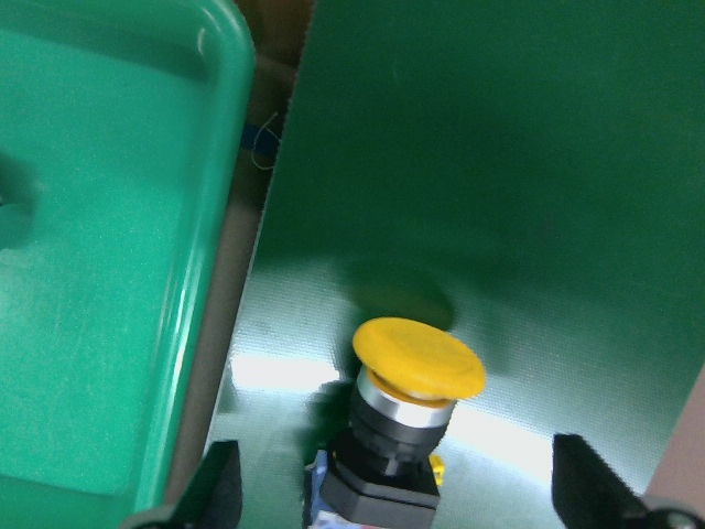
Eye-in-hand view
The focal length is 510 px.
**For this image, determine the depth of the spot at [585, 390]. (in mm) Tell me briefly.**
Measured from the camera, the spot at [585, 390] is 166 millimeters away.

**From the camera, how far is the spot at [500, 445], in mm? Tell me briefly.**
The distance between the lens and the spot at [500, 445] is 170 millimeters.

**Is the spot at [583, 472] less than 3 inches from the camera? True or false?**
false

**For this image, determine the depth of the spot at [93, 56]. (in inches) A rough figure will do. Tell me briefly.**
In camera coordinates, the spot at [93, 56] has a depth of 8 inches.

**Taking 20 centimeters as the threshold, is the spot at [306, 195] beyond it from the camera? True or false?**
false

